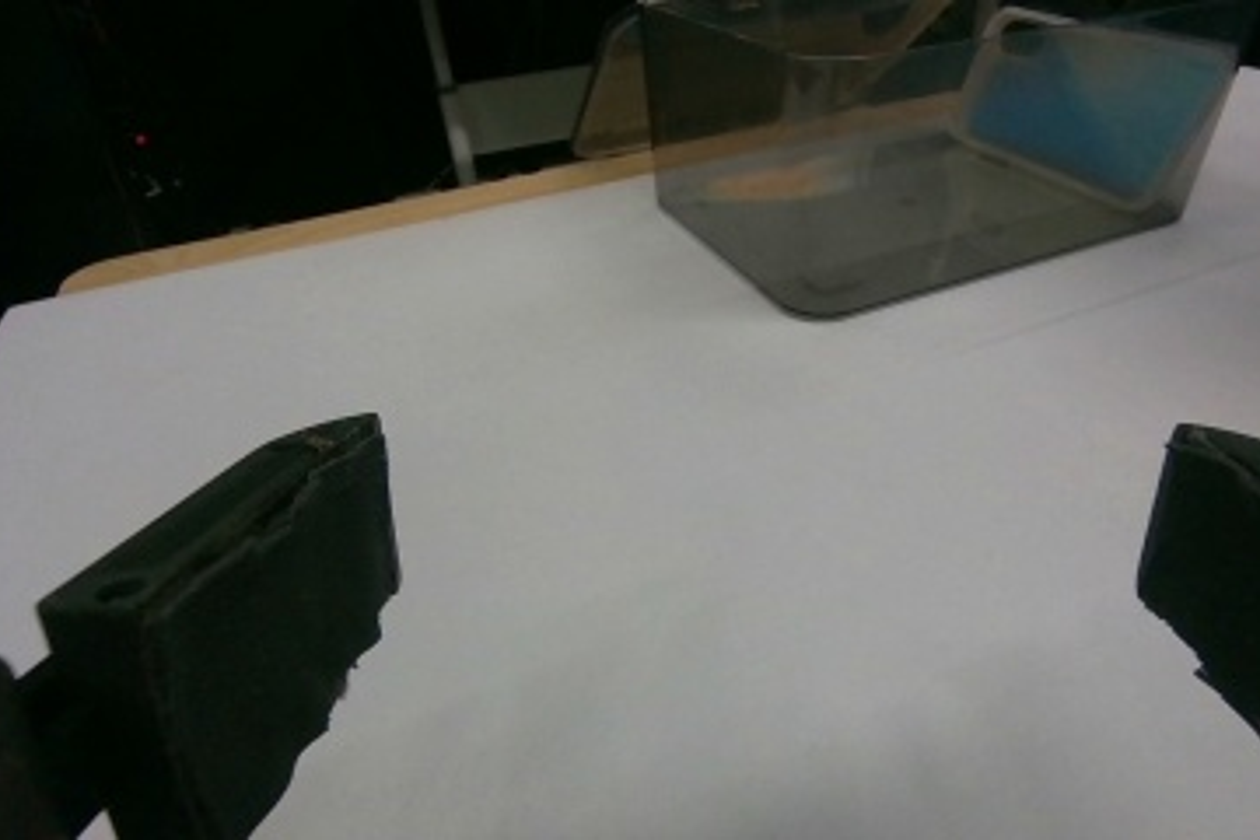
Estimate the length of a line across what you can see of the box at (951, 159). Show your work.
Actual size ~ 25.2 cm
Opposite edges: (656, 159), (1202, 159)
Apparent size = 1202 - 656 = 546 px
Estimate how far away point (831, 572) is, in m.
0.201
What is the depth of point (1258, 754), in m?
0.157
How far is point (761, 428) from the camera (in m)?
0.251
